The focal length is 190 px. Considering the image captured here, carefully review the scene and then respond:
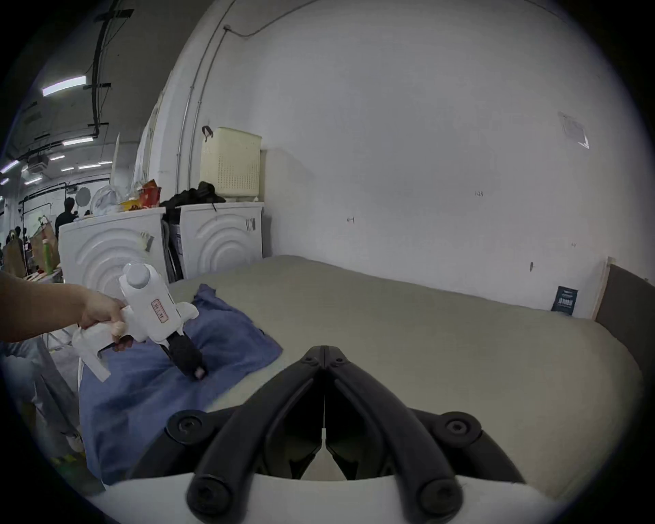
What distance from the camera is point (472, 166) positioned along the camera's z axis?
64.8 centimetres

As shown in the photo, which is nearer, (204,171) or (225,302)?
(225,302)

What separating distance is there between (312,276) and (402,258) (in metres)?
0.45

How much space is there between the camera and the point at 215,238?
946 mm

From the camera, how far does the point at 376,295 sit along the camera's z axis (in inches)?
28.09

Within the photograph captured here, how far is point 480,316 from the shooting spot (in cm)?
53.1

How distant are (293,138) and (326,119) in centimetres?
26.8

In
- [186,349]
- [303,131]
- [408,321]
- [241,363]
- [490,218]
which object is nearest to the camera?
[186,349]

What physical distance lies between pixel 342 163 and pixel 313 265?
595 mm

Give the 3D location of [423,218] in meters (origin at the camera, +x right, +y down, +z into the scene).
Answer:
(0.452, -0.208, 0.832)

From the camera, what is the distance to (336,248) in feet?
3.67

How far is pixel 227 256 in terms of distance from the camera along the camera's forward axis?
1.04 meters

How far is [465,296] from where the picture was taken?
0.70 metres

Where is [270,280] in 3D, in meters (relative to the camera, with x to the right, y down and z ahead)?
(-0.243, 0.077, 0.801)

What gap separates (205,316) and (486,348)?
75.2cm

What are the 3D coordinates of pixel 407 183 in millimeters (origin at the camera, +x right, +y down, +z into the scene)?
(384, -379, 835)

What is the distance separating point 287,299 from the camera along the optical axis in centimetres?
64.4

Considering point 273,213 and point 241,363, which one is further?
point 273,213

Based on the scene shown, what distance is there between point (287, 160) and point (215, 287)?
0.94 metres

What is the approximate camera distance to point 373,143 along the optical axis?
87.2cm

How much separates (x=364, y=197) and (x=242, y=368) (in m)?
0.92

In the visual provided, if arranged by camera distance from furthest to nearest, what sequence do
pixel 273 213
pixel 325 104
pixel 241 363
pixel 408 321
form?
pixel 273 213
pixel 325 104
pixel 408 321
pixel 241 363

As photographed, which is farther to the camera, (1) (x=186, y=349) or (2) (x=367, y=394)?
(1) (x=186, y=349)
